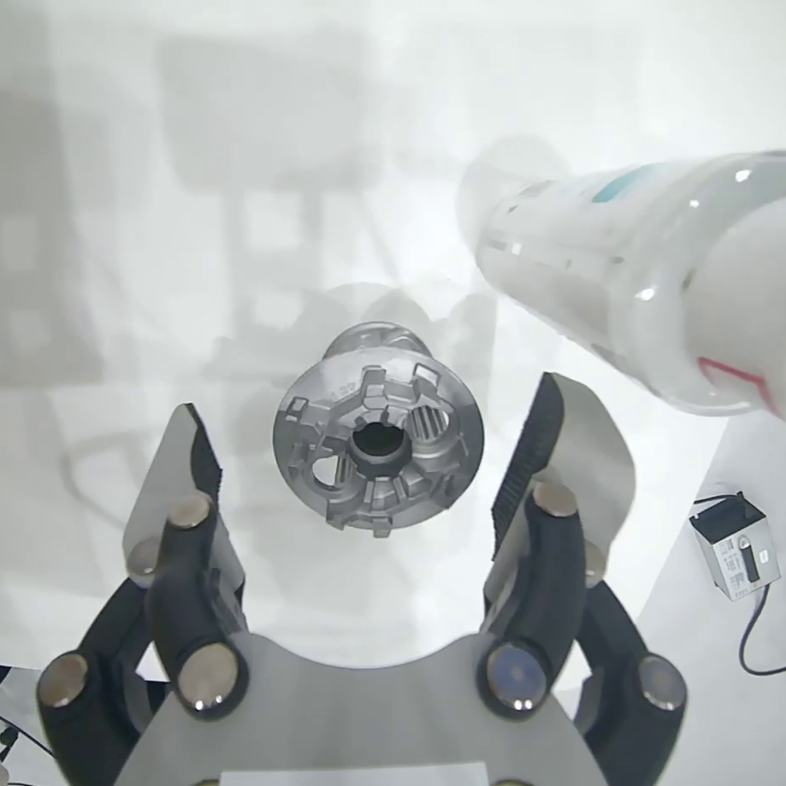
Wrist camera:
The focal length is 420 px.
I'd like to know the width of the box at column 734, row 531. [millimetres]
135 millimetres
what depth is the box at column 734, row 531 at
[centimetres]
81.2 centimetres
